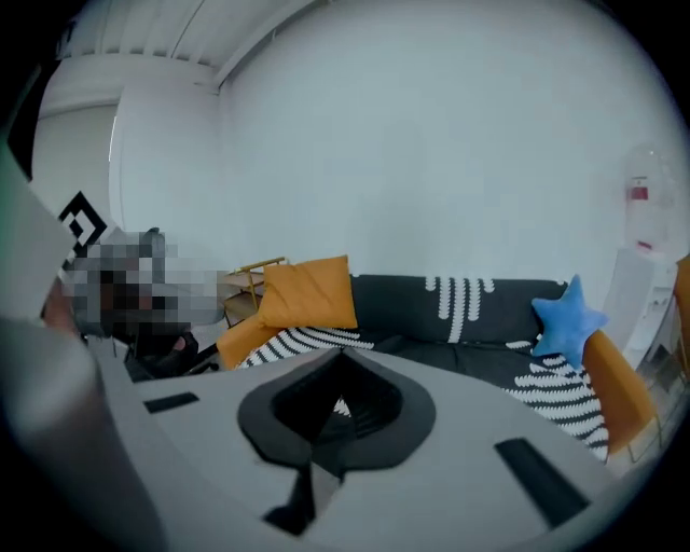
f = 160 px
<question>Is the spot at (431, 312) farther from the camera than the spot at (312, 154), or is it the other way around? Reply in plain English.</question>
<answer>The spot at (312, 154) is the more distant one.</answer>
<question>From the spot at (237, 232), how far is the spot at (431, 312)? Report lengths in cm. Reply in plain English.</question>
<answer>About 177.7 centimetres, straight-line.</answer>
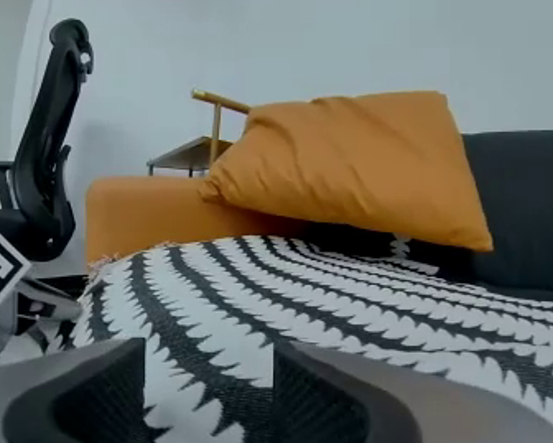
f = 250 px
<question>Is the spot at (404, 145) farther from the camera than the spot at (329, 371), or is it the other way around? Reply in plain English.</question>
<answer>The spot at (404, 145) is the more distant one.</answer>
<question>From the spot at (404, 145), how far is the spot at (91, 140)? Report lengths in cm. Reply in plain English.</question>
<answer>About 131.5 centimetres, straight-line.</answer>
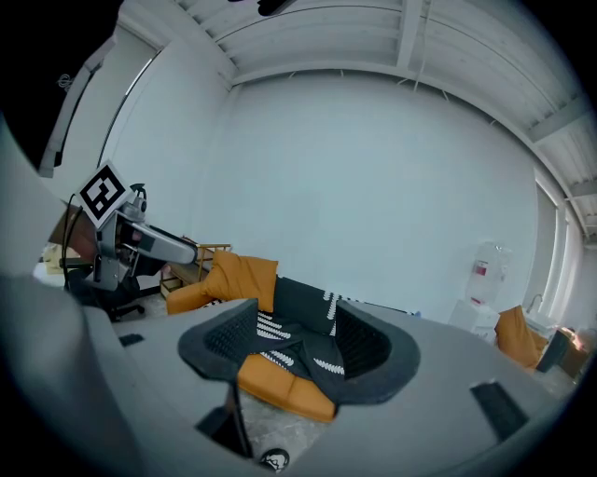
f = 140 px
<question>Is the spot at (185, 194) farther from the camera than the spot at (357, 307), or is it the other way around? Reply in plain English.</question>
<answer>The spot at (185, 194) is the more distant one.</answer>
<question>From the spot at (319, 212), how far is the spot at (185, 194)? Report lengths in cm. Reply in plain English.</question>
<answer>About 142.8 centimetres, straight-line.</answer>
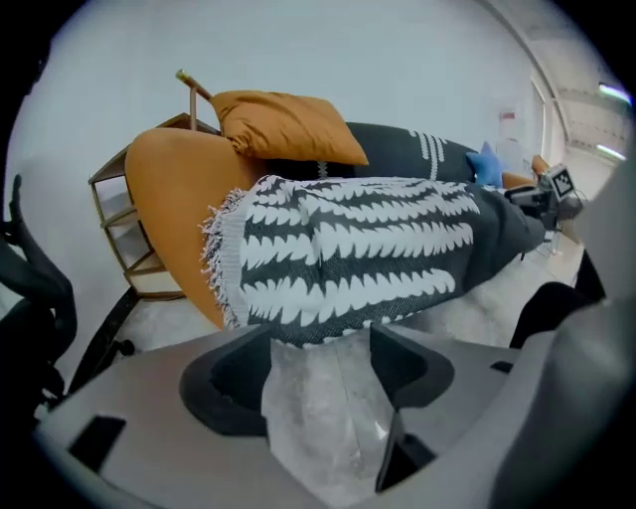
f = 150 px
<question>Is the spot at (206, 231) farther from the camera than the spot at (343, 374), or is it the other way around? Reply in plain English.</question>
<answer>The spot at (343, 374) is the more distant one.</answer>
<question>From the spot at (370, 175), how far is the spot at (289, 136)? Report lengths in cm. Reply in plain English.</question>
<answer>About 46.7 centimetres, straight-line.</answer>
